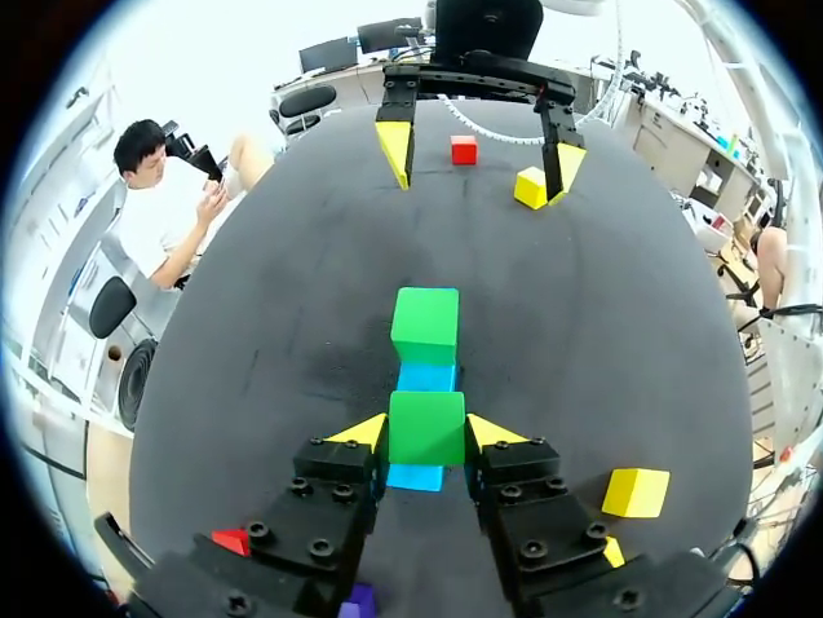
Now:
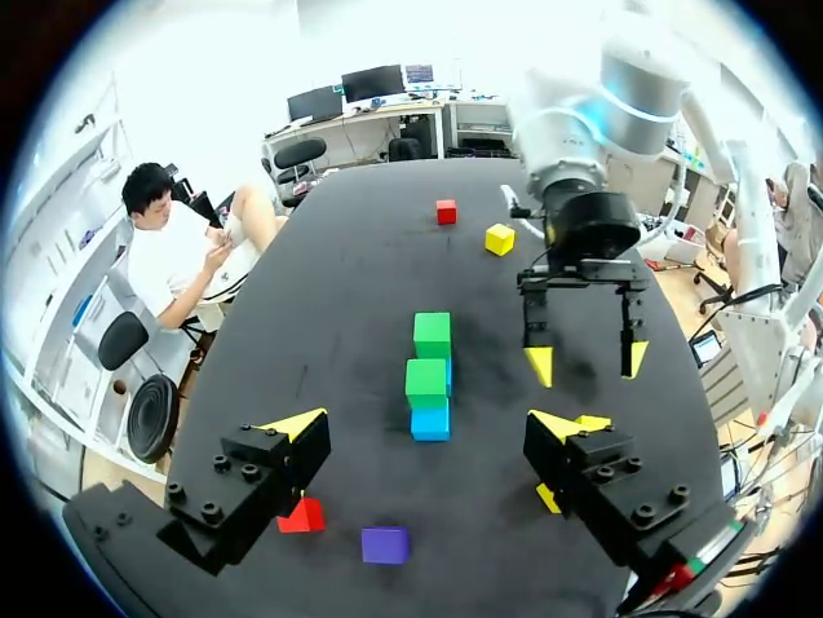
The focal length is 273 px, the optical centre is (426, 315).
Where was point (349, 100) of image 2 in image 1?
[365, 51]
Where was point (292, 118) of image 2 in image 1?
[304, 69]
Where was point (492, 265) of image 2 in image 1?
[522, 220]
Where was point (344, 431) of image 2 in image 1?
[298, 448]
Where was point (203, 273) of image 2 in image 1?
[196, 228]
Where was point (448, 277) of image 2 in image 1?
[462, 231]
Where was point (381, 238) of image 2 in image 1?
[377, 179]
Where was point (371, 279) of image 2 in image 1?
[356, 231]
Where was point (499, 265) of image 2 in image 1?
[531, 221]
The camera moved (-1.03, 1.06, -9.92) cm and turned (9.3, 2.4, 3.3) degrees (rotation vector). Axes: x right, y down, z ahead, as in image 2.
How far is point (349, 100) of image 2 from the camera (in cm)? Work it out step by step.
Match in image 1: (365, 51)
Lens distortion: too large to triangulate
Depth ≈ 207.9 cm
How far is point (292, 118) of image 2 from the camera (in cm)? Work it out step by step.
Match in image 1: (304, 69)
Lens distortion: too large to triangulate
Depth ≈ 222.6 cm
